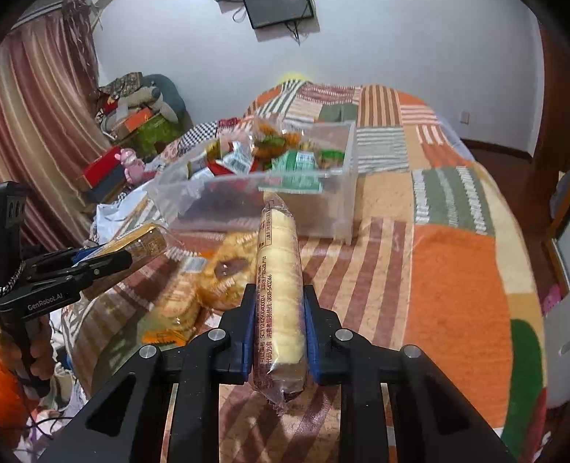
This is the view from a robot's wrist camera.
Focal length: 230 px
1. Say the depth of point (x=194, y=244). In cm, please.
25.5
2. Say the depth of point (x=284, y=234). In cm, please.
13.0
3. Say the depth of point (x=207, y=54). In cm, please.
118.1
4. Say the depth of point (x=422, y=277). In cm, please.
15.8
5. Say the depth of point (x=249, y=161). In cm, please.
26.6
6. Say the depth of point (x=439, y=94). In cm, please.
108.2
